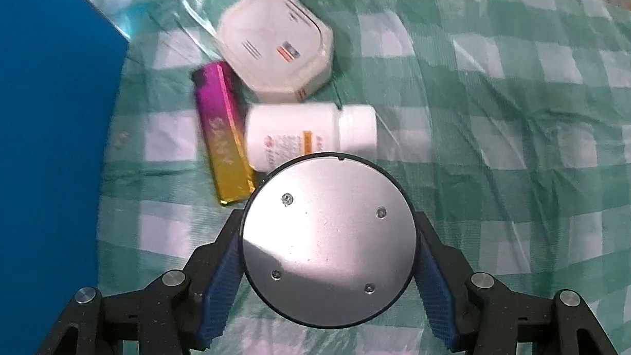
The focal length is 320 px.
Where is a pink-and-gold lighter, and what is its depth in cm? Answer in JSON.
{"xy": [222, 128], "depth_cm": 15.9}
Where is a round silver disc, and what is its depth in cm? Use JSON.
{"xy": [328, 259], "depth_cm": 9.9}
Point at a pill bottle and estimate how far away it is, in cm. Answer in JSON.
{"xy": [280, 133], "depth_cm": 13.6}
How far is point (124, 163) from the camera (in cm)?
16.7
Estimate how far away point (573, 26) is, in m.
0.176
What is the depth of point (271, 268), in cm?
9.8
